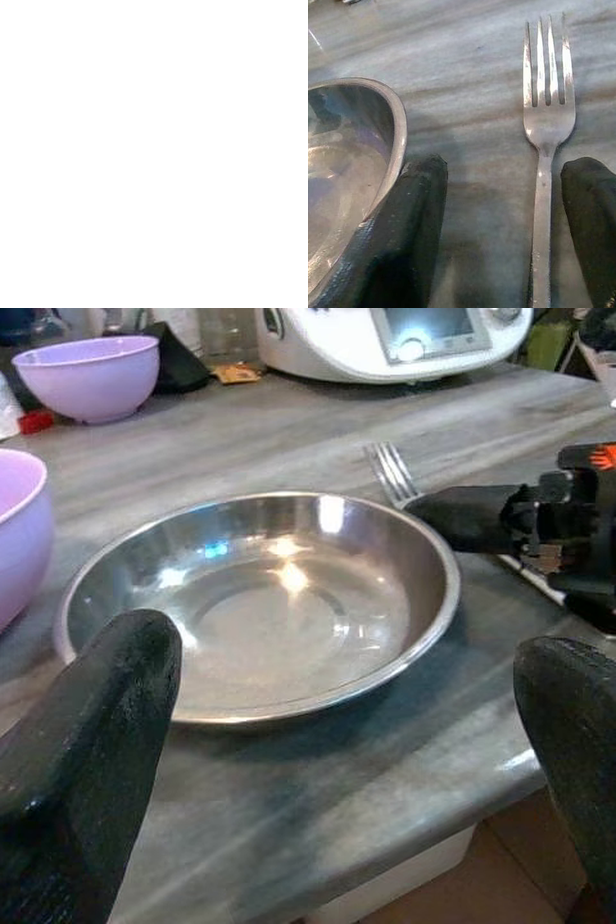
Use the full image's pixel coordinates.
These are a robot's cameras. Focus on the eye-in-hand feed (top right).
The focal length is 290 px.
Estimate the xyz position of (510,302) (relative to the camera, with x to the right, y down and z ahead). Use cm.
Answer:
(1.3, 4.1, 7.9)

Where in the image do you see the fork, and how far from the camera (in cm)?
(547,137), 11.4 cm

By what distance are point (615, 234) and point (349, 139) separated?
0.438 feet

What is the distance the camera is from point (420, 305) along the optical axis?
7.6 centimetres

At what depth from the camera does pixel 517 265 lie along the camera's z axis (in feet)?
0.280

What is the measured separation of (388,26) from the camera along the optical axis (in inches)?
11.40

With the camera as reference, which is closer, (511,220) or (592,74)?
(511,220)

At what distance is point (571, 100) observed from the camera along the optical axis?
0.125 metres

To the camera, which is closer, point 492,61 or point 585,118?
point 585,118

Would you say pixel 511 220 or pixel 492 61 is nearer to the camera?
pixel 511 220

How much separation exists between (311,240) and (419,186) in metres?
0.067

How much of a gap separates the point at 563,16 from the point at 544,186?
0.129 meters

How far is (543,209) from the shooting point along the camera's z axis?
0.093 m

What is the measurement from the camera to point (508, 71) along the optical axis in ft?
0.516

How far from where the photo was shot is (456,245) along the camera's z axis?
3.83 inches

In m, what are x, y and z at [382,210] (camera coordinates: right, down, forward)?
(-0.019, 0.013, 0.071)

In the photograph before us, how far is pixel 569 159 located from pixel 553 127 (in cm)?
1.8

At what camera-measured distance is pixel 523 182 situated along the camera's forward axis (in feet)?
0.344
